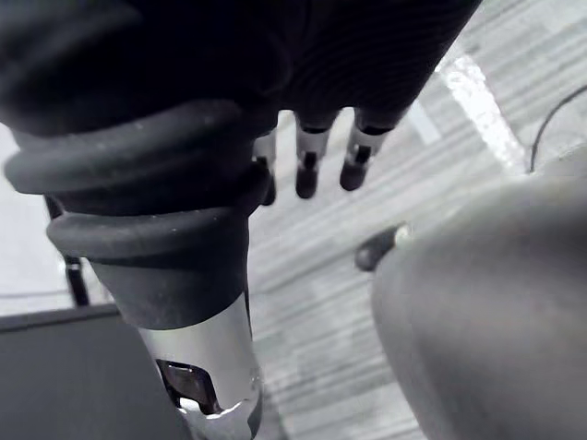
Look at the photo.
Taking 0.3 meters as the threshold, is the spot at pixel (x=564, y=45) beyond it from the camera? (Y/N)
Y.
Find the distance between the spot at pixel (x=396, y=409) and the spot at pixel (x=564, y=45).
0.763 meters.
So how far is the spot at pixel (x=198, y=276) from the spot at pixel (x=317, y=208)?
0.590 meters.
In this picture, how far from the camera is the spot at pixel (x=396, y=409)?
0.542 meters.
What's the camera's distance to the spot at pixel (x=198, y=276)?
0.063 meters.
How far away from the viewer does the spot at pixel (x=450, y=200) sit?
0.560 meters.
Distance of the spot at pixel (x=573, y=83) from camera < 0.95 meters? (Y/N)
Y.
How far into the scene is the spot at pixel (x=317, y=208), counting from the camera?
0.646 meters.
